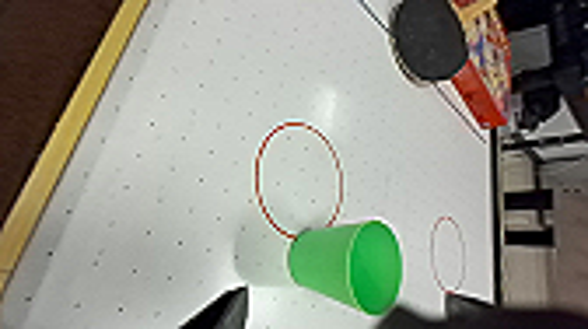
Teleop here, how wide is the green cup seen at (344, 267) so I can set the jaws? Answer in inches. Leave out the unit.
2.3
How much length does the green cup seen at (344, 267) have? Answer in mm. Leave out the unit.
102
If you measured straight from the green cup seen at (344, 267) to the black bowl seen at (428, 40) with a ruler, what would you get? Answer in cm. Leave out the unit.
42.0
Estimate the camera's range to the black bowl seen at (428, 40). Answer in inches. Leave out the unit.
19.8
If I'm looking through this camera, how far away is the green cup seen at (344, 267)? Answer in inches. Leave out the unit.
9.5
